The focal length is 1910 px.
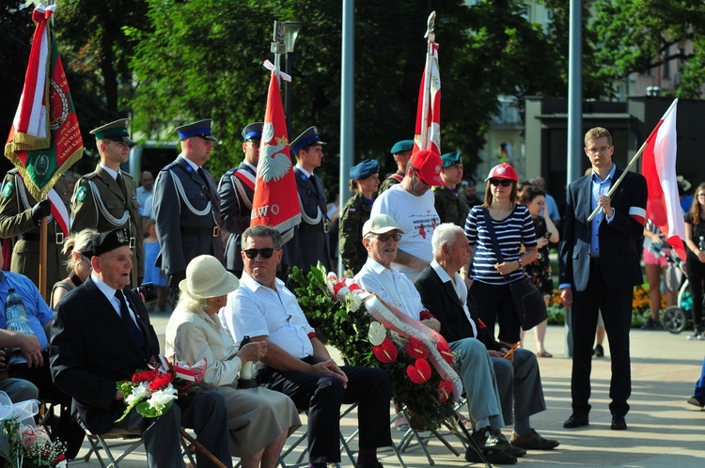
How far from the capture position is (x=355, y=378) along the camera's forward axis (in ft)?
37.9

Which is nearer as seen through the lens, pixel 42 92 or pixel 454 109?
pixel 42 92

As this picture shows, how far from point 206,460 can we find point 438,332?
314 cm

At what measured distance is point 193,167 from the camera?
578 inches

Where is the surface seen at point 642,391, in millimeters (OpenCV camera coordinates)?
(2651, 1439, 17419)

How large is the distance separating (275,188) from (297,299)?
209 cm

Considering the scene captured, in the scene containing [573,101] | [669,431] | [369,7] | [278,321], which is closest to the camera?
[278,321]

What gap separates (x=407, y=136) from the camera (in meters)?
42.9

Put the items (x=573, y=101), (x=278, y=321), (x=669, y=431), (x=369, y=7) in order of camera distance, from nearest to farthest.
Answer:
(x=278, y=321) → (x=669, y=431) → (x=573, y=101) → (x=369, y=7)

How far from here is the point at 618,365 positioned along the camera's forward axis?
14.8 m

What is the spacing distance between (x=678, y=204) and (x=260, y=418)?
6.01 metres

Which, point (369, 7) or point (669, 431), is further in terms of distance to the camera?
point (369, 7)

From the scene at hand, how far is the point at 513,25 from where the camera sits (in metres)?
49.2

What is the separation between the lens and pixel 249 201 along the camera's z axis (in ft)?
50.5

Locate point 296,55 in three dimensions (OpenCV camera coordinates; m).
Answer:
(-1.25, -3.97, 42.44)

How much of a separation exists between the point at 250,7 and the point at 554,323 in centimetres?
1801

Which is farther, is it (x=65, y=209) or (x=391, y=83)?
(x=391, y=83)

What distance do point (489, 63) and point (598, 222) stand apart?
34.6 meters

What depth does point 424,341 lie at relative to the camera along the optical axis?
12.0 meters

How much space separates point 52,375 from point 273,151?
508cm

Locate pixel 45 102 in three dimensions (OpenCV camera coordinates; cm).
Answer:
(-236, -101, 1462)

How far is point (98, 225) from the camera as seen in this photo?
14.3 m

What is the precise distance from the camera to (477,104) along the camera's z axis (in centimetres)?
4505
